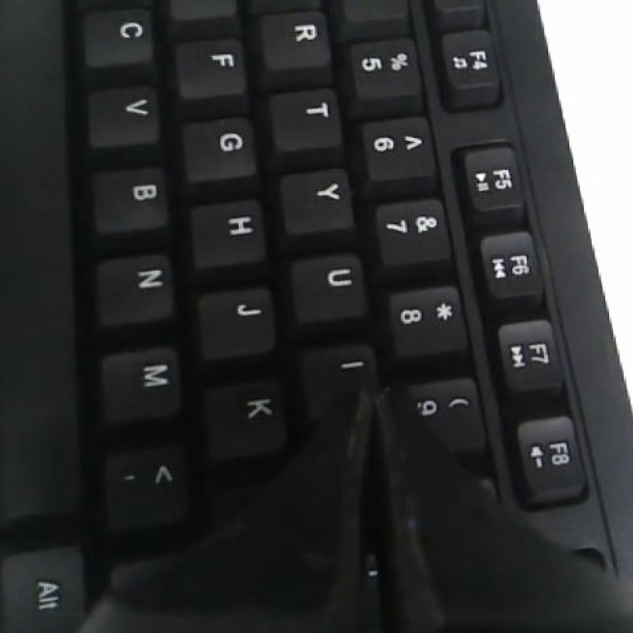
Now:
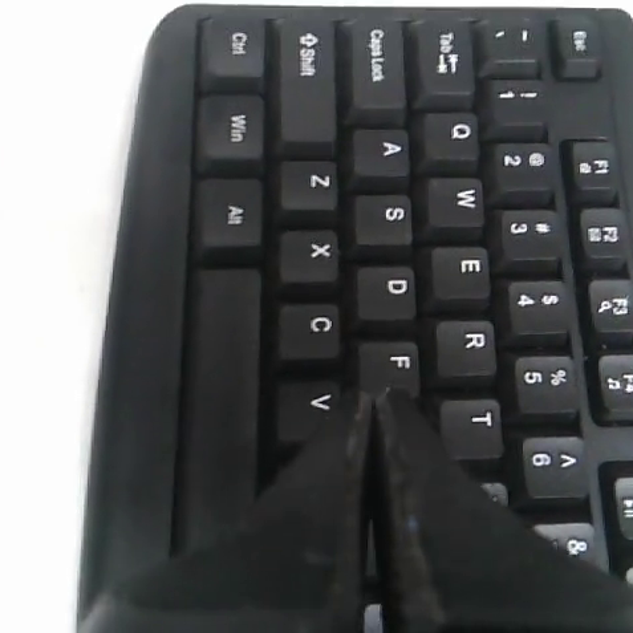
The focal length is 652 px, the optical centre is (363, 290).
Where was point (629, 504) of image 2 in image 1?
[478, 181]
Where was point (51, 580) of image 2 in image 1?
out of view
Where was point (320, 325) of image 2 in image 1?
[130, 31]
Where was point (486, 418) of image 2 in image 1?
[320, 111]
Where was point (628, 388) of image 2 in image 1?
[474, 67]
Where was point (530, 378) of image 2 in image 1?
[366, 67]
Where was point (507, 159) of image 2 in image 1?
out of view
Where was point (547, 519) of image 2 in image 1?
[390, 204]
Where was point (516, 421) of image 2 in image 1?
[355, 114]
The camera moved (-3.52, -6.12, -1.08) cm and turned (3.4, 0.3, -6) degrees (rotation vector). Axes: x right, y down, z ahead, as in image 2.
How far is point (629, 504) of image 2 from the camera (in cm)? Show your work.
Same point in image 1: (478, 181)
Lens distortion: small
With the camera's turn undone = (478, 181) rotated by (-3.4, -0.3, 6) degrees = (482, 233)
Shift in y = 233 - 504 = -271 px
Pixels from centre = 233 - 290 = -57 px
Depth = (focal length * move down - pixels from centre * move ahead) / shift = (652 * (-6.12) - (-57) * (-1.08)) / (-271) = (-3990.24 - 61.56) / (-271) = -4051.8 / (-271) = 15.0 cm
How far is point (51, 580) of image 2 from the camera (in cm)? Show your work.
Same point in image 1: out of view, so can't triangulate
Depth by eye ≈ 15.3 cm
